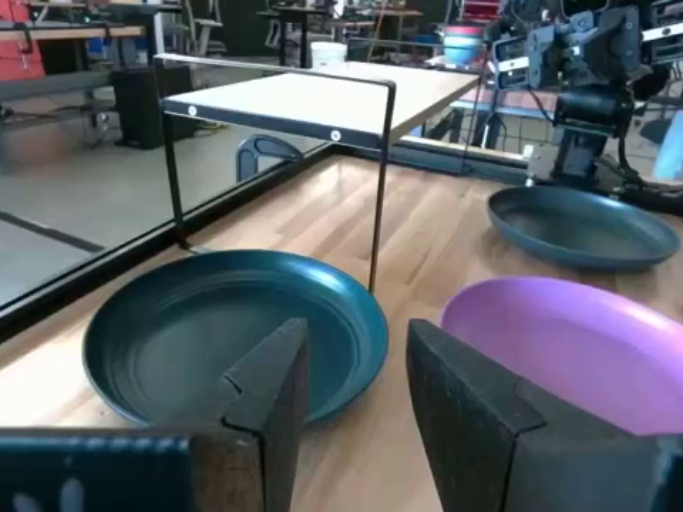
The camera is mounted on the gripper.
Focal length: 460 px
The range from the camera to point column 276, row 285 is 15.1 inches.
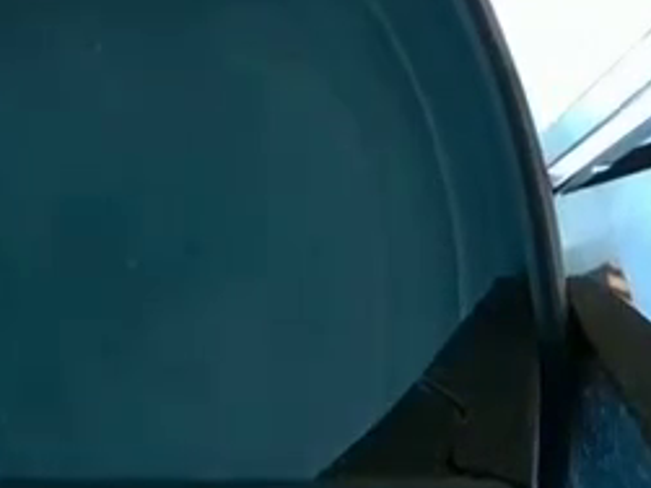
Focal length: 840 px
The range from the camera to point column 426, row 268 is 5.1 inches.
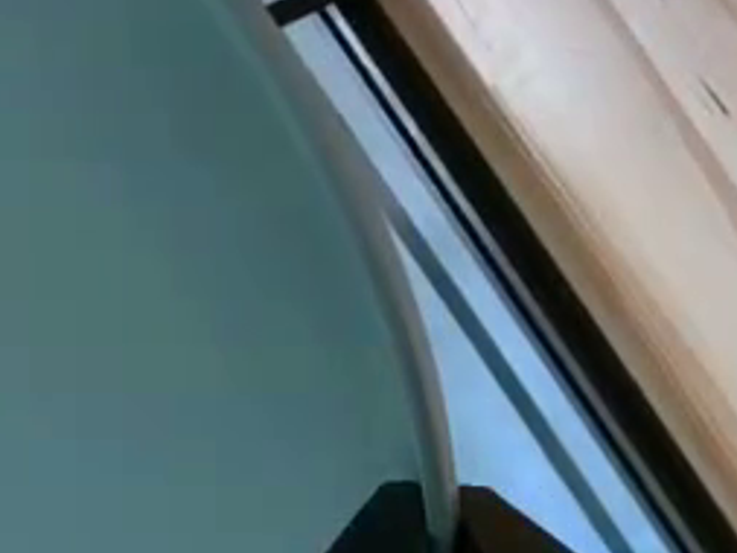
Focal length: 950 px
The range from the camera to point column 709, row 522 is 15.3 inches.
